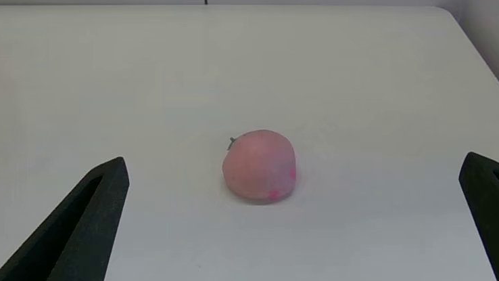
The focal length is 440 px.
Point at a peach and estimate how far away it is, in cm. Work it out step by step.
Position in the image: (259, 166)
Edge pixels: (222, 166), (297, 166)
Size in the image = 297 - 222 = 75 px
Physical size ≈ 6.1 cm
Distance from the camera = focal length × physical size / size in the image = 440 × 6.1 / 75 = 35.8 cm
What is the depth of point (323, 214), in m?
0.358
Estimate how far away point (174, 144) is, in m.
0.429
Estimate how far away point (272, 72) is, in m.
0.523
